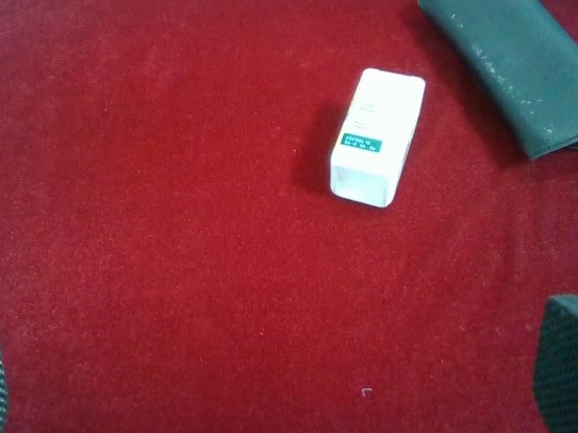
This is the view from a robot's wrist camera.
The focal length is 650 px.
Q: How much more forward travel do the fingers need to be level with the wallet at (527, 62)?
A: It's 0.331m.
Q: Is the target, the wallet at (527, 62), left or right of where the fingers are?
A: Right, no doubt.
